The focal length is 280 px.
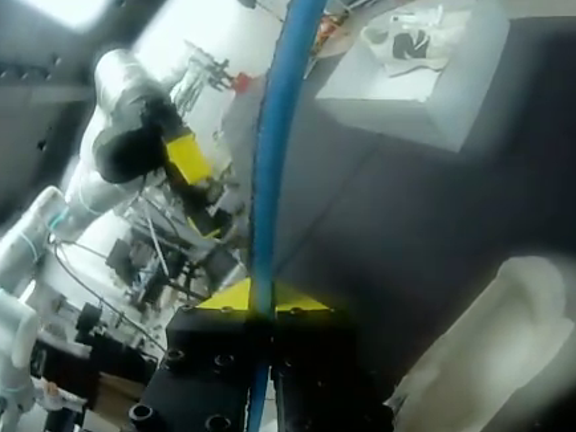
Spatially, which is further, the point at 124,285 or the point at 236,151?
the point at 124,285

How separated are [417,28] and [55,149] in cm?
522.7

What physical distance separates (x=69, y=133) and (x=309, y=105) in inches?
179.85

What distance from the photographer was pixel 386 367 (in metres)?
0.28

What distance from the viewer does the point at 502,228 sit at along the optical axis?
0.24m

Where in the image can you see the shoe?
[501, 349]

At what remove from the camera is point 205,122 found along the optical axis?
4.09m

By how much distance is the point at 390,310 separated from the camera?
32.0 cm

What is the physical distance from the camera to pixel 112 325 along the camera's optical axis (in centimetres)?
371.3

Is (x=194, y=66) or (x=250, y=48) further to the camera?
(x=250, y=48)

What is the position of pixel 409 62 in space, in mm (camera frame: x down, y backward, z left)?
(-305, -478, -260)

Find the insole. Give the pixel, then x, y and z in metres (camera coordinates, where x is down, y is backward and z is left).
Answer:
(283, 122), at (-0.025, -0.071, 0.001)

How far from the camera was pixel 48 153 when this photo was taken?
3.41m

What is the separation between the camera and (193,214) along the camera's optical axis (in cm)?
29.4

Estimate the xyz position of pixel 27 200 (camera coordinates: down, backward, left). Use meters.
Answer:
(-0.065, -3.333, 4.541)

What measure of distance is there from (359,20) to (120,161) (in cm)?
456.4

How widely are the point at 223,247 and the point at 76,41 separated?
3764mm

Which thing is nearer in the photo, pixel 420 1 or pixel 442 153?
pixel 442 153

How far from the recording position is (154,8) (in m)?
3.17
